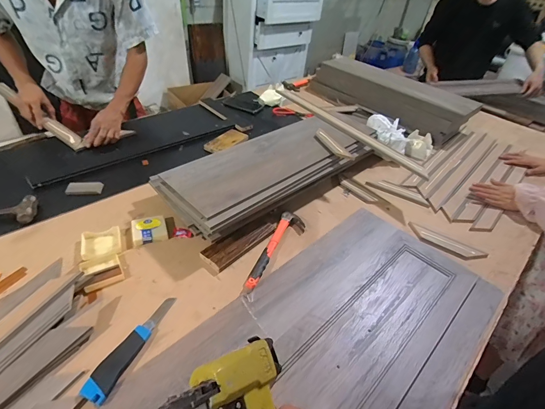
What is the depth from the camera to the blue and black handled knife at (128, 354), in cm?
52.5
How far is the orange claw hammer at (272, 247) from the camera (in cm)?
71.6
